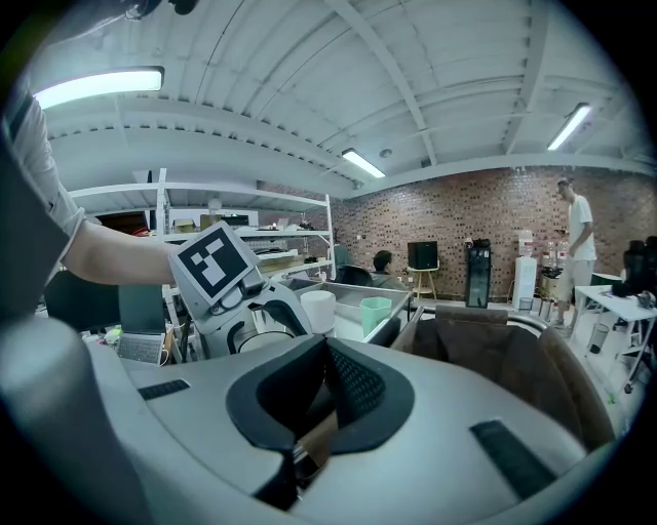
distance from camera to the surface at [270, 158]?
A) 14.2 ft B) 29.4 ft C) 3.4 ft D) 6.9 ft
D) 6.9 ft
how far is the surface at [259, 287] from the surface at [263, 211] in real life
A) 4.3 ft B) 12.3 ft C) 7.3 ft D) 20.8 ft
C) 7.3 ft
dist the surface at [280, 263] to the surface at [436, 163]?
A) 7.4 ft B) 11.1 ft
B) 11.1 ft
